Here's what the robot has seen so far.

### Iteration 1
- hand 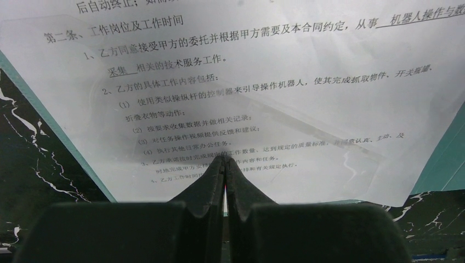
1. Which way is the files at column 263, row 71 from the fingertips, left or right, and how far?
Right 1.9 centimeters.

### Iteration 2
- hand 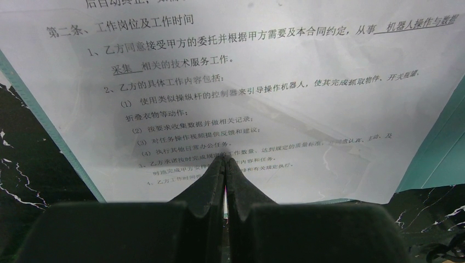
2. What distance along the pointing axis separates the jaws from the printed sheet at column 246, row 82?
Roughly 1.0 centimeters.
